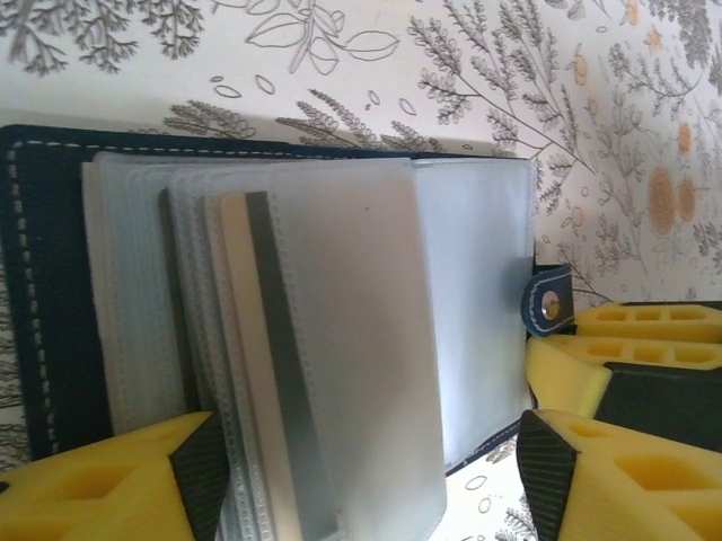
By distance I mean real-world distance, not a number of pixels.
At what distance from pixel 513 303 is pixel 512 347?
0.054ft

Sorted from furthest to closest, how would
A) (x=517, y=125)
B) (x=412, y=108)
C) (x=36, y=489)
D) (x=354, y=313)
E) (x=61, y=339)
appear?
1. (x=517, y=125)
2. (x=412, y=108)
3. (x=354, y=313)
4. (x=61, y=339)
5. (x=36, y=489)

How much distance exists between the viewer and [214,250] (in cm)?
9.2

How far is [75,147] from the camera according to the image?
0.086 meters

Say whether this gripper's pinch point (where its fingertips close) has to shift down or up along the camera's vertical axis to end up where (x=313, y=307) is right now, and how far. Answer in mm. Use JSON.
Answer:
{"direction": "up", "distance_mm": 26}

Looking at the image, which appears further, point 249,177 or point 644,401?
point 644,401

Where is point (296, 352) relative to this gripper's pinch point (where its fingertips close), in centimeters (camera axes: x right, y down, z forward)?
(-1.8, -1.6, 0.7)

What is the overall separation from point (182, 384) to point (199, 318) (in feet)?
0.050

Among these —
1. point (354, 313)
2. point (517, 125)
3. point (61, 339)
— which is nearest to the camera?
point (61, 339)

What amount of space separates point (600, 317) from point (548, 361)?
0.037 metres

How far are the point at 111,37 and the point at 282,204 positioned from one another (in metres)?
0.048

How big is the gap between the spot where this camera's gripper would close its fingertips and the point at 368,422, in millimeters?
20

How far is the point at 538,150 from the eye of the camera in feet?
0.592

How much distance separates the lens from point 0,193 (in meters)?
0.079

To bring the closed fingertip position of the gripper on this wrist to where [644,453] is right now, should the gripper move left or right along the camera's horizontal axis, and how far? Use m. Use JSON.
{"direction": "right", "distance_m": 0.043}

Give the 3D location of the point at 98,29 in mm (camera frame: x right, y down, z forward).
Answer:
(-54, -49, 88)

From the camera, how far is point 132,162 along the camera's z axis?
0.091 metres

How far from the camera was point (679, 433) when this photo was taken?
0.402 ft

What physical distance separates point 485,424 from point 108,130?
0.477 ft

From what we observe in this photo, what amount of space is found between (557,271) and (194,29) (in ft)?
0.456

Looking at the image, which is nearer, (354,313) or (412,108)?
(354,313)

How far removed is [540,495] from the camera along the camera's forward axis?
0.277 feet

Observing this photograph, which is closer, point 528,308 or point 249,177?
point 249,177

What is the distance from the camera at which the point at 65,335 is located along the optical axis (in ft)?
0.279

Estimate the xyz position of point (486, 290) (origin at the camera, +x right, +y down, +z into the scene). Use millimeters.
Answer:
(43, 7, 154)

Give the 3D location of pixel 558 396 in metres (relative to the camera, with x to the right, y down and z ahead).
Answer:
(0.066, 0.043, 0.149)

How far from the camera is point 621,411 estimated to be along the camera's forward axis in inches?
5.14
